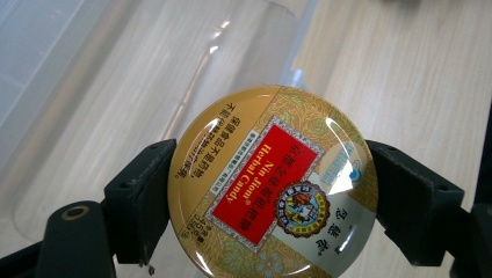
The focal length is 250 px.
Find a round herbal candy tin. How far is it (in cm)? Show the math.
Pixel: (272, 194)
Opposite edges: (168, 181), (376, 181)
Size in the image = 376 - 168 = 208 px
True size ≈ 6.7 cm
Depth = focal length · true size / size in the image = 250 · 6.7 / 208 = 8.1 cm
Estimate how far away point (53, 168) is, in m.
0.229
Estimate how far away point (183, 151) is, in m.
0.081
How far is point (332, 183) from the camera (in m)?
0.079
